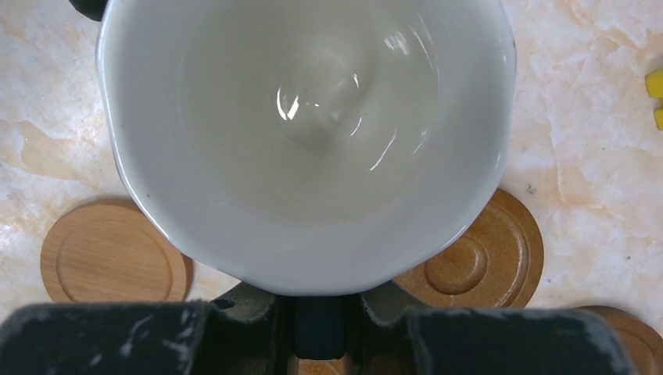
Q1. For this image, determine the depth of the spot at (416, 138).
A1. The z-distance from the camera to the spot at (416, 138) is 85mm.

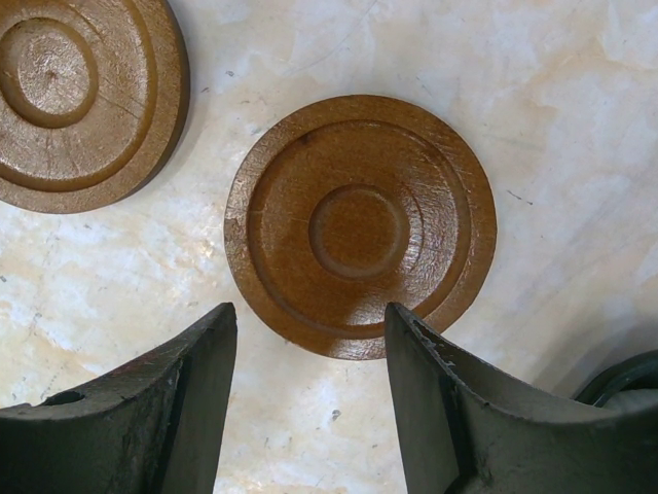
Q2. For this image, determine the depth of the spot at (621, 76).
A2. The z-distance from the camera to the spot at (621, 76) is 174mm.

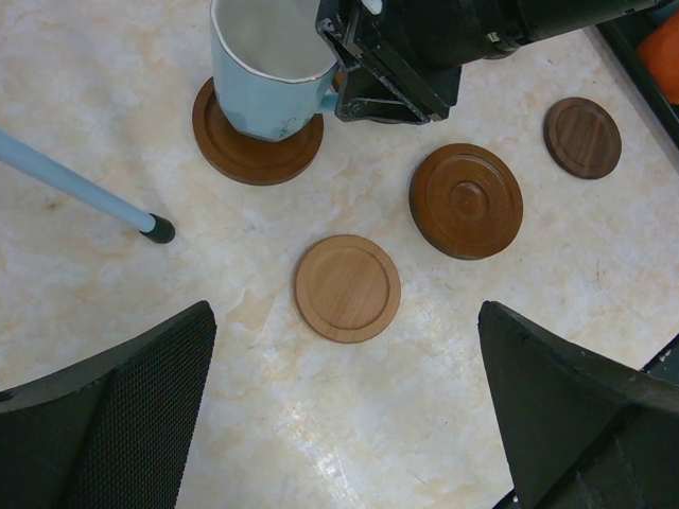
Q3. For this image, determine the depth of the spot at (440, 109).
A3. The z-distance from the camera to the spot at (440, 109) is 272mm.

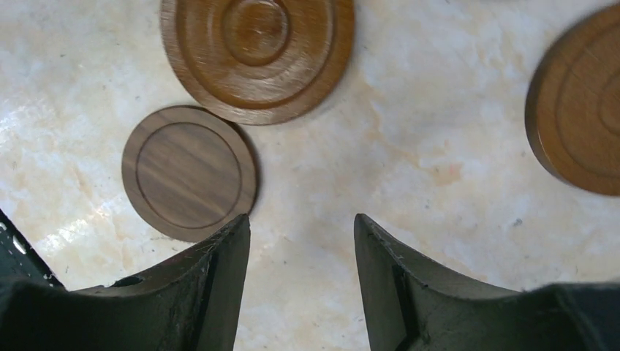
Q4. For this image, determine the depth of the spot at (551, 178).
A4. The z-distance from the camera to the spot at (551, 178) is 194mm.

